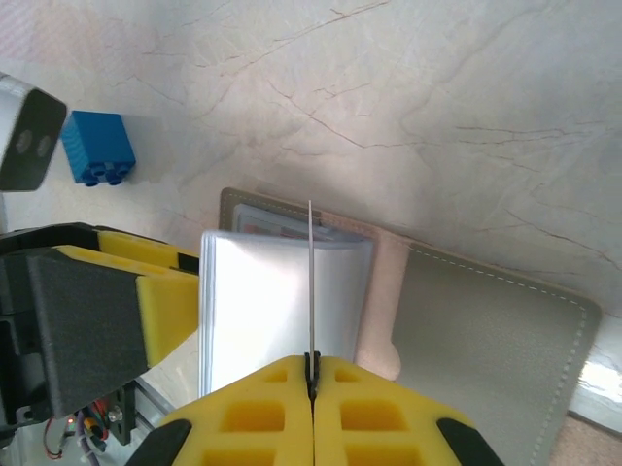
Query: I need to know which of the small blue studded block at [97, 148] and the spot at pixel [326, 363] is farther from the camera.
(a) the spot at pixel [326, 363]
(b) the small blue studded block at [97, 148]
Result: (b)
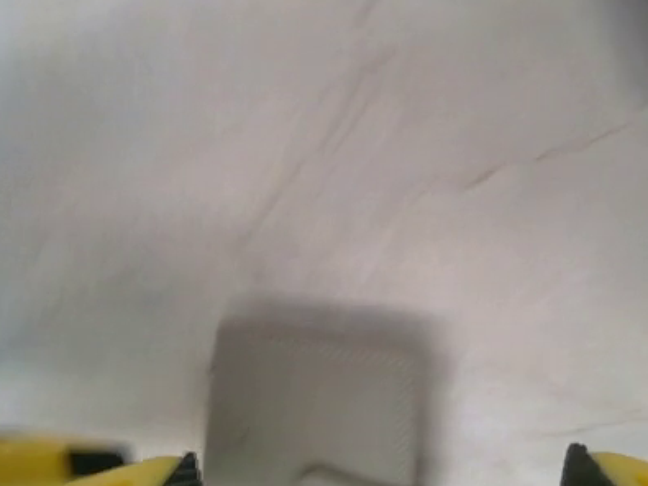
Query: I need to know which of the spot at pixel [574, 339] and the spot at pixel [376, 127] is farther from the camera.
(a) the spot at pixel [376, 127]
(b) the spot at pixel [574, 339]
Result: (a)
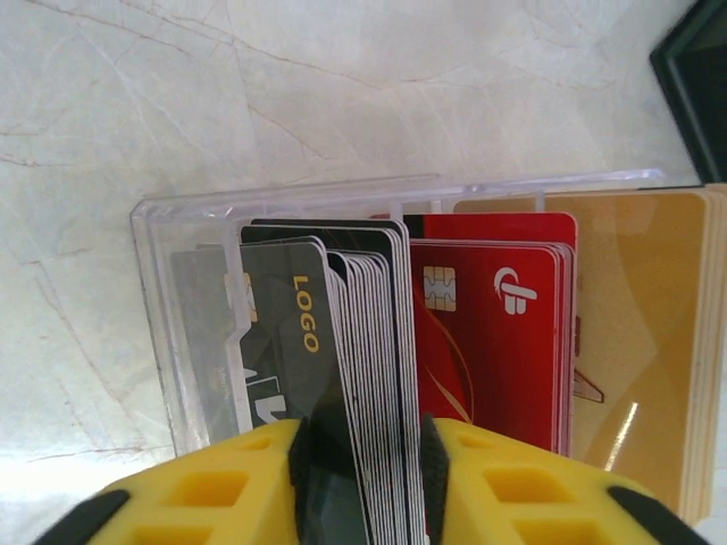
Query: I need to know which of the spot at pixel [132, 343] and the spot at pixel [466, 181] is farther from the camera.
(a) the spot at pixel [466, 181]
(b) the spot at pixel [132, 343]
Result: (a)
